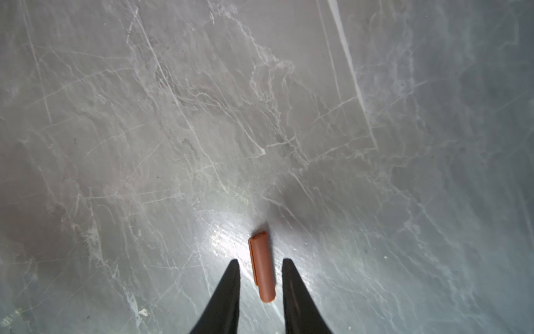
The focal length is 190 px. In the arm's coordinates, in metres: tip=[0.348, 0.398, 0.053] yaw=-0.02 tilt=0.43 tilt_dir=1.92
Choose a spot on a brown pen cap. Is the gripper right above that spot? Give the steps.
Brown pen cap: at (259, 245)
Going straight down, the gripper lands at: (266, 240)
Error right in the image ≈ -0.005 m
Error up in the image ≈ -0.003 m
Image right, in the arm's axes = (cos(yaw), sin(yaw)) = (cos(-0.02), sin(-0.02)) = (1.000, -0.020)
Image up, in the arm's axes = (-sin(yaw), cos(yaw)) = (0.020, 1.000)
Move = error right × image right + error up × image up = -0.005 × (1.000, -0.020) + (-0.003) × (0.020, 1.000) = (-0.005, -0.003) m
Target = tip + move = (0.348, 0.398) + (-0.005, -0.003) = (0.343, 0.395) m
Length of the move = √((-0.005)² + (-0.003)²) = 0.006 m
Lined up (within 0.02 m)? 0.006 < 0.02, so yes
